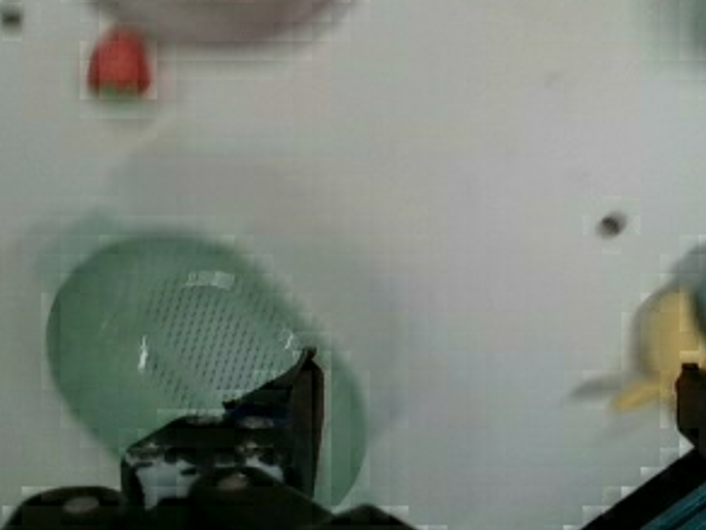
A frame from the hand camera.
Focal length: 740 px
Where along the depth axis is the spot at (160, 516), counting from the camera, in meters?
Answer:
0.101 m
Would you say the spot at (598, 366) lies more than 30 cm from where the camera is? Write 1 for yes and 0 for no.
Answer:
1
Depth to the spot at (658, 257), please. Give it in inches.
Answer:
21.1 in
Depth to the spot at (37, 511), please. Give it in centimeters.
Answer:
9.2 cm
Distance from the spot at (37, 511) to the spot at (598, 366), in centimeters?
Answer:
49.4 cm
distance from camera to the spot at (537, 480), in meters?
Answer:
0.538 m
